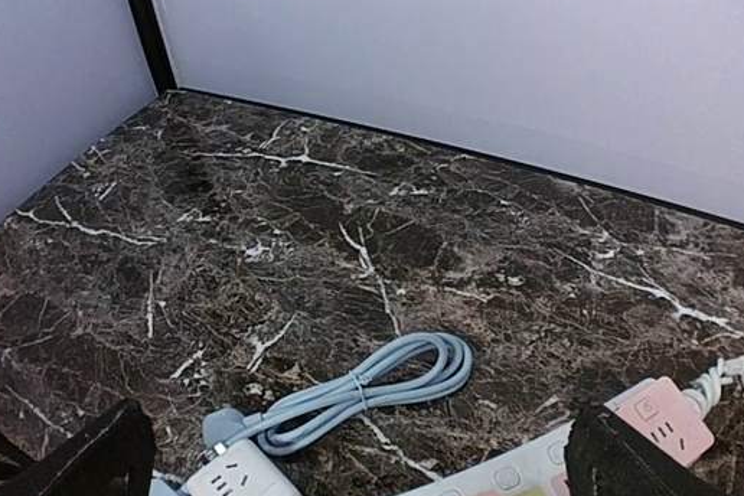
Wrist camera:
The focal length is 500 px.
The left-right offset of the white power strip located at (535, 465) with respect to the end effector is 5 inches right.
The plug located at (240, 488) sits 9 inches from the gripper's fingertips.
The along-axis distance from the fingertips to the white power strip located at (535, 465) works out to 5 inches.
